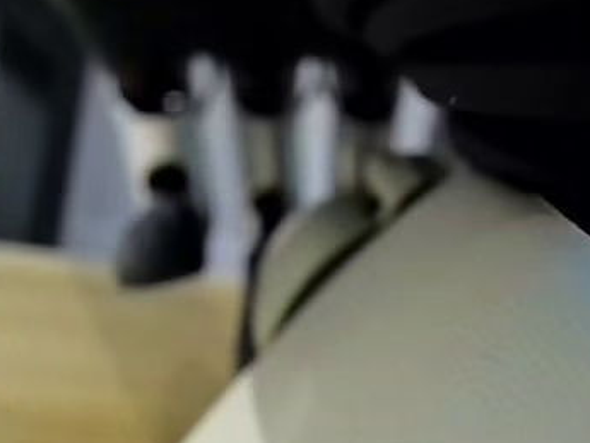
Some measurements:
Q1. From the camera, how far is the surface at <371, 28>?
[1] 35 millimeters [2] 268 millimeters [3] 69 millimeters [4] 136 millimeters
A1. 3

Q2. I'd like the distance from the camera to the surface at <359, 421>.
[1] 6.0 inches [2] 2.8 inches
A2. 2

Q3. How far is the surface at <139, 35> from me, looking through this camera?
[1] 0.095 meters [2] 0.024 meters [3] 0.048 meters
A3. 1

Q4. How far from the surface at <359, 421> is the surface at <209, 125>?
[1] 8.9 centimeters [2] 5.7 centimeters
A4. 1

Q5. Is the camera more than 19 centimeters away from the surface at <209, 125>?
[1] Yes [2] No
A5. 2

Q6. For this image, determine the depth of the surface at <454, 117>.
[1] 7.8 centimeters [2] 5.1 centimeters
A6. 1

